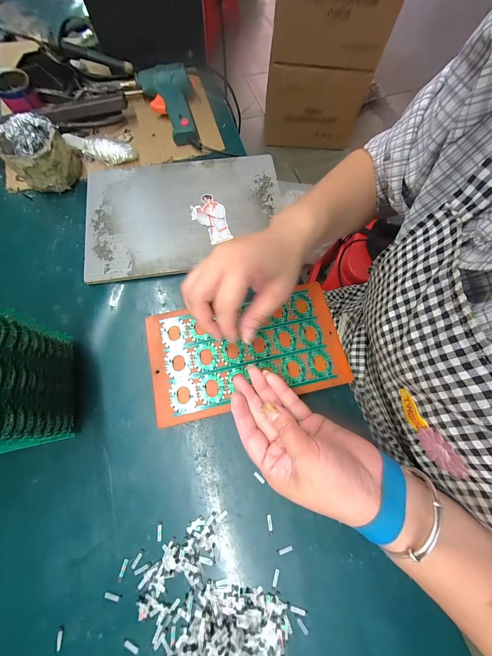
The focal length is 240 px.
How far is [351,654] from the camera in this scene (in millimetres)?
228

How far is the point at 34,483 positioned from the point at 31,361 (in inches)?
5.61

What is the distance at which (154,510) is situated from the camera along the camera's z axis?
0.851ft

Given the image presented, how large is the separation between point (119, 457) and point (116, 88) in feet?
1.87

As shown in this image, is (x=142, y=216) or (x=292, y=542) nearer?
(x=292, y=542)

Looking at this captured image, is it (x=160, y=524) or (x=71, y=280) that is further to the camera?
(x=71, y=280)

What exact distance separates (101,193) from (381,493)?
19.59 inches

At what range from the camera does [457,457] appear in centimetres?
18.0

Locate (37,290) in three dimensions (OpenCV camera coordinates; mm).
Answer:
(-290, -53, 329)

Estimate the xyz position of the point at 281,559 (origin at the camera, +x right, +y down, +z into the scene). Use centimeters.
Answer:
(3.7, 24.3, 24.8)

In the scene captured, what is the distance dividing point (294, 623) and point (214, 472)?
0.15 meters

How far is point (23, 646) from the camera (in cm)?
22.6

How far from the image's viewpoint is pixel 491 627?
6.51 inches

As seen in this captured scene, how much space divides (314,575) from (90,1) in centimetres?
79.0

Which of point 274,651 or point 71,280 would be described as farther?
point 71,280

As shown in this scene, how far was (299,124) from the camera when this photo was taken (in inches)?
47.58

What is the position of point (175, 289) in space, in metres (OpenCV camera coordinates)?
(-0.100, -0.055, 0.334)

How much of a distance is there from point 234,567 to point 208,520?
0.163 ft

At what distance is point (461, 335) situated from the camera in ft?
0.53

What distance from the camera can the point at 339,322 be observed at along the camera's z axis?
0.37m

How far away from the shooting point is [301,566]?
247 millimetres
